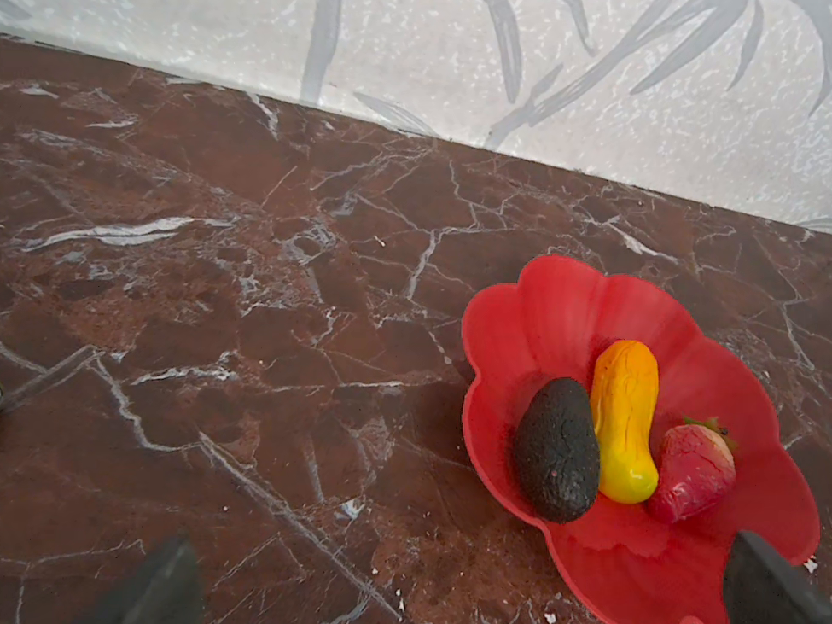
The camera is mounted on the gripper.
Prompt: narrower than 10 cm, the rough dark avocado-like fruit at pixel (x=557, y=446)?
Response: yes

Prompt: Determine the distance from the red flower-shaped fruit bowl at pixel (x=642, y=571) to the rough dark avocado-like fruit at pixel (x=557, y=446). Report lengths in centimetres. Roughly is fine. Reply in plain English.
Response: As the crow flies, the red flower-shaped fruit bowl at pixel (x=642, y=571) to the rough dark avocado-like fruit at pixel (x=557, y=446) is 9 cm.

